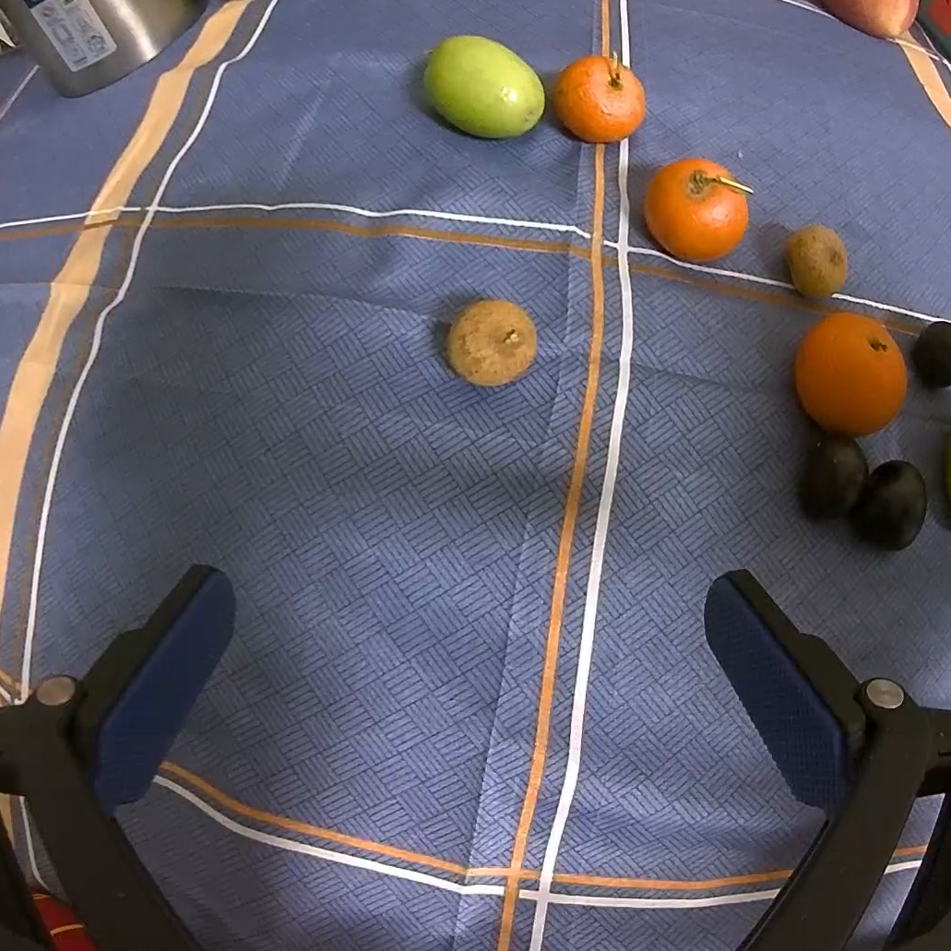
Would the part of the cloth seen at (134, 331) be in the half of this photo touching the neighbouring image if the neighbour went on the left?
A: yes B: no
A
Looking at a transparency of this image from the side where it reads correctly, is the cloth seen at (134, 331) to the right or left?
A: left B: right
A
